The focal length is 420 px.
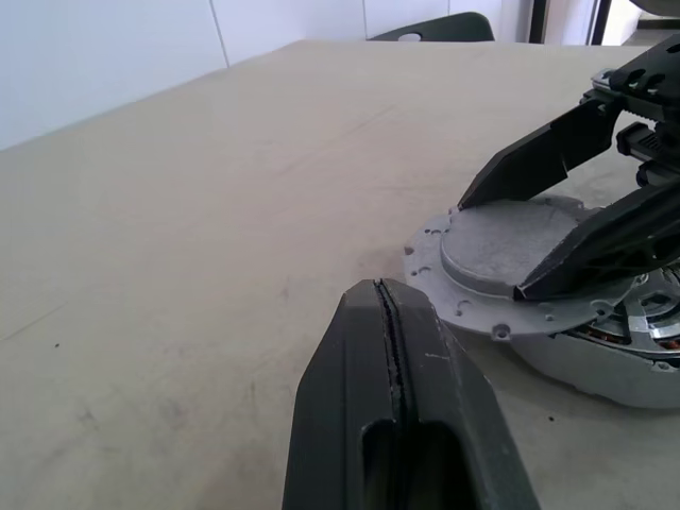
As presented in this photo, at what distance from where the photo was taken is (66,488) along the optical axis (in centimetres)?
14.8

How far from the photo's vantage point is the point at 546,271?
14.0 centimetres

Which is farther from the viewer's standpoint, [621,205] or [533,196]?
[533,196]

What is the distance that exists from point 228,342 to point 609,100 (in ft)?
0.654

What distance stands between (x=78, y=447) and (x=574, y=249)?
0.197 meters

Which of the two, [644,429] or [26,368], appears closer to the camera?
[644,429]

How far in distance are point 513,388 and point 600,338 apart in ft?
0.118

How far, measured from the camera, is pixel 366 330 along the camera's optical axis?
7.1cm

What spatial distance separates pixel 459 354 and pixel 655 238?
9.7cm

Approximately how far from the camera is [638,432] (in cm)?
14.2

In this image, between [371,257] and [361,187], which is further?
[361,187]

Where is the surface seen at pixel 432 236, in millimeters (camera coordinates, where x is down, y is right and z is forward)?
(-10, 43, 194)

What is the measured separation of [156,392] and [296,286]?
83 millimetres

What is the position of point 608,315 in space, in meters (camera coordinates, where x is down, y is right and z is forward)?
(0.020, 0.092, 0.141)

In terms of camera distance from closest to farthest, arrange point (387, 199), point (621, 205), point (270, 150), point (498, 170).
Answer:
1. point (621, 205)
2. point (498, 170)
3. point (387, 199)
4. point (270, 150)

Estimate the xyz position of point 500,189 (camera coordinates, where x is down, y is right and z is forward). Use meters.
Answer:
(-0.032, 0.076, 0.196)

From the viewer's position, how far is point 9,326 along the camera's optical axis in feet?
0.756

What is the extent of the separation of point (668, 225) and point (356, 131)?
11.76 inches

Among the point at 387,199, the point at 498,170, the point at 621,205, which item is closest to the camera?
the point at 621,205

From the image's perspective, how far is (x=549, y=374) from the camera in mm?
154

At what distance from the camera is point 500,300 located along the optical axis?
153mm

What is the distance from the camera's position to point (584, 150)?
0.614 feet

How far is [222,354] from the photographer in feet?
0.621
